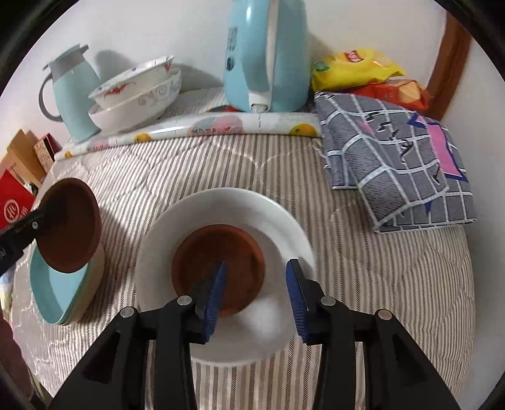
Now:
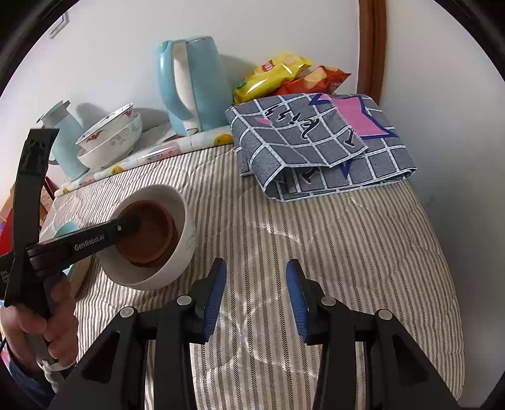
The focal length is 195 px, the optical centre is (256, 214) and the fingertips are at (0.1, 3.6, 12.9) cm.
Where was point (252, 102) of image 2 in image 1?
[349, 97]
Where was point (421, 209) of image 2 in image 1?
[469, 256]
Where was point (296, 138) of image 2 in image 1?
[397, 161]
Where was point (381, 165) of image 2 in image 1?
[453, 209]
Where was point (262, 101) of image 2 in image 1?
[361, 100]
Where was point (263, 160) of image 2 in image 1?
[384, 188]
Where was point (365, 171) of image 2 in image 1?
[441, 211]
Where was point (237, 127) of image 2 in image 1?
[339, 126]
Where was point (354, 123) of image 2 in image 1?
[440, 157]
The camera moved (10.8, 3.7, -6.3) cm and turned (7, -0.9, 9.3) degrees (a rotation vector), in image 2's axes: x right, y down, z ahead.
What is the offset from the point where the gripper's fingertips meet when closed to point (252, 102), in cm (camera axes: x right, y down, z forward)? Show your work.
In image 1: (349, 97)
Lens distortion: too large to triangulate
Estimated depth: about 28.0 cm
Right of the camera: about -0.6 cm
Down from the camera: about -18.4 cm
From the fingertips = (right, down, depth) - fingertips = (-0.6, -18.4, 28.0) - (0.1, 3.6, 12.9) = (-0.7, -22.0, 15.1) cm
Would closing now pinch that exact spot? no
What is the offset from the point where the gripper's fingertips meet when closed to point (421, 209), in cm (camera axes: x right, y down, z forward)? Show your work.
In image 1: (469, 256)
Lens distortion: too large to triangulate
Estimated depth: about 21.5 cm
Right of the camera: about 24.9 cm
Down from the camera: about -0.8 cm
From the fingertips = (right, down, depth) - fingertips = (24.9, -0.8, 21.5) - (0.1, 3.6, 12.9) = (24.8, -4.4, 8.6) cm
Would closing now pinch that exact spot? no
